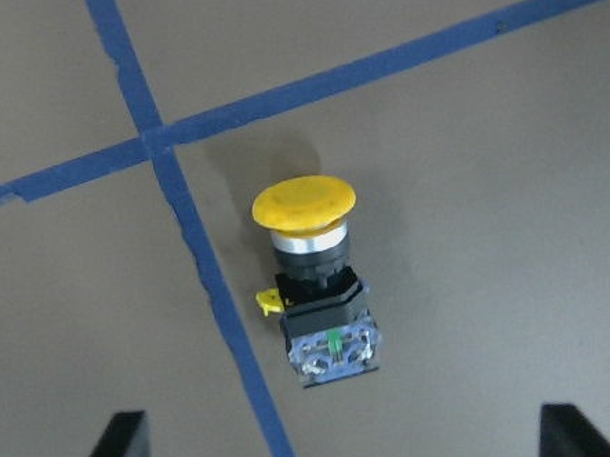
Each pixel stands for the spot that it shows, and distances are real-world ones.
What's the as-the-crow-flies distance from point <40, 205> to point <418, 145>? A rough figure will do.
15 centimeters
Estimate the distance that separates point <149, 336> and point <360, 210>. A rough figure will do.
10 centimeters
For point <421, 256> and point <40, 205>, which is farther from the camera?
point <421, 256>
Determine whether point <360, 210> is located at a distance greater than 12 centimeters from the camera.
yes
